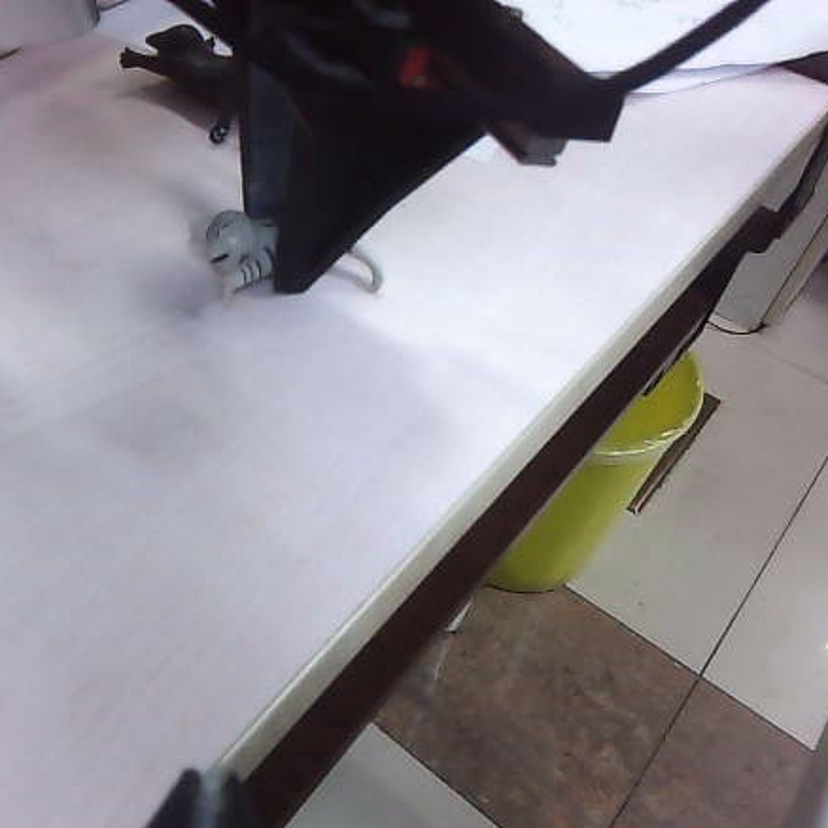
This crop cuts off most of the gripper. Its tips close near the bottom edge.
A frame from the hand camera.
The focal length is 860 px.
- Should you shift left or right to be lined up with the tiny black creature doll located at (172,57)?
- To line up with the tiny black creature doll located at (172,57), the gripper must shift left.
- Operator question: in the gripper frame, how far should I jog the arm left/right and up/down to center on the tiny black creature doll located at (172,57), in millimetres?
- In the gripper's frame, pointing the fingers straight at the tiny black creature doll located at (172,57) calls for a shift of 39 mm to the left and 54 mm up.
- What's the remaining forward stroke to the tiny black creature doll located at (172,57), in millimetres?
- The axial distance from the jaws to the tiny black creature doll located at (172,57) is 282 mm.
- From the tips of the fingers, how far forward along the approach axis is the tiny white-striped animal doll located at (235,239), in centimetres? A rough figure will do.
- The approach-axis offset between the TCP and the tiny white-striped animal doll located at (235,239) is 18 cm.
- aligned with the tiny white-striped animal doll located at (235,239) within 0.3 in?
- No
